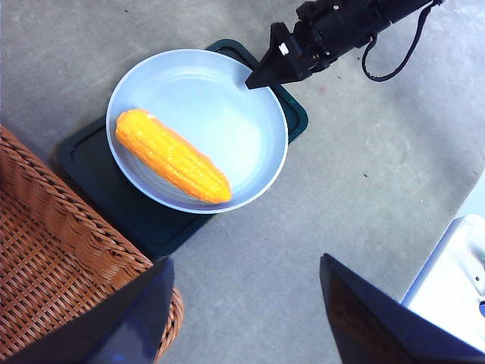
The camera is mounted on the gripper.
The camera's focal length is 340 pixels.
Does dragging the brown wicker basket at x=64, y=259 rightward take it away from the middle of the image? Answer: no
If I tell the robot to shift its gripper leftward in the camera frame, will that help it reach the corn at x=159, y=147? Answer: yes
Would someone who claims the corn at x=159, y=147 lies right of the image centre be mistaken? Answer: yes
